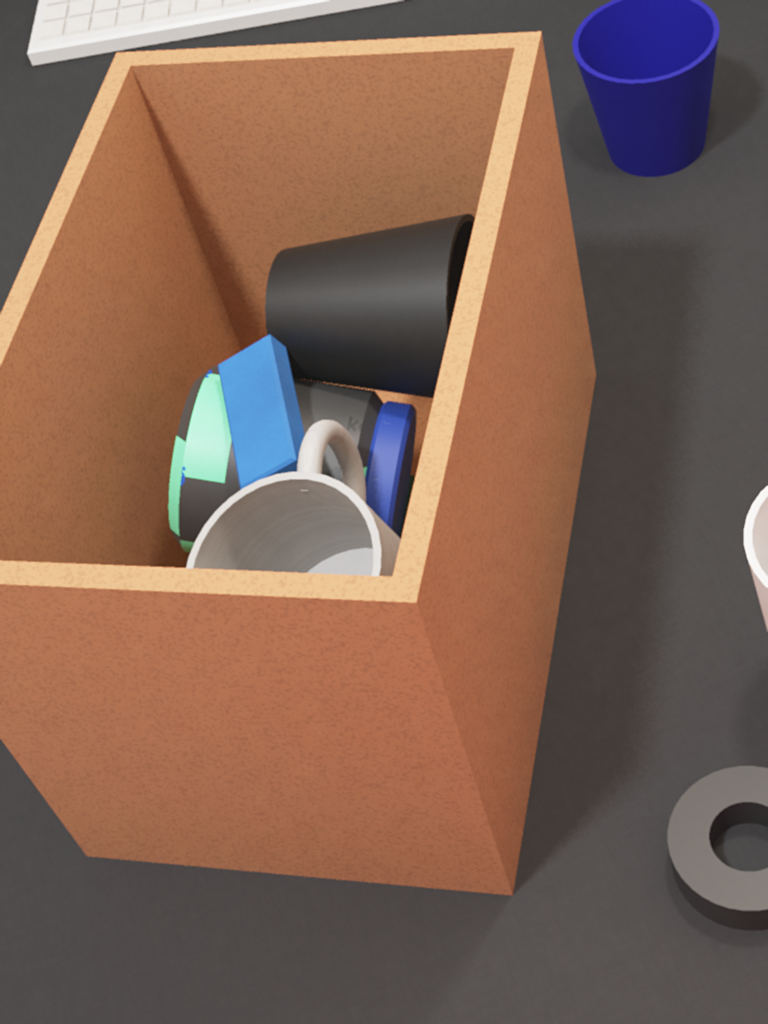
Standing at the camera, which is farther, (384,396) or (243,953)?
(384,396)

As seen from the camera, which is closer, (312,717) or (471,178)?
(312,717)

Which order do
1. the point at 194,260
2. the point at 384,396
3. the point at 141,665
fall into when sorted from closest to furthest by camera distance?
the point at 141,665
the point at 194,260
the point at 384,396

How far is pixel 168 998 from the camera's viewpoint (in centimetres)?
73.7

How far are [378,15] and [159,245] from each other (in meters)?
0.40

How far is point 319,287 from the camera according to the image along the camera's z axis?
749 mm

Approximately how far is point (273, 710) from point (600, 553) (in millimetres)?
248

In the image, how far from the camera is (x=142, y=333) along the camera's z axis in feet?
2.65

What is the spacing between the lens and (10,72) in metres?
1.19

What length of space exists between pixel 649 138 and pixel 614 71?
60 millimetres

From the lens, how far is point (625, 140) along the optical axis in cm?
97.2

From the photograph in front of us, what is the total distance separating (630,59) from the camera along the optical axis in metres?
1.00

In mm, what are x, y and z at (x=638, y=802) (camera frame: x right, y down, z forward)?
(111, 127, 748)

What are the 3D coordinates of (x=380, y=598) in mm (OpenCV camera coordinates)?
(-1, 29, 569)

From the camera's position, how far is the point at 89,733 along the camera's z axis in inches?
27.08

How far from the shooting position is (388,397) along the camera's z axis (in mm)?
924

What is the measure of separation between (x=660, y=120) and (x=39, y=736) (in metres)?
0.50
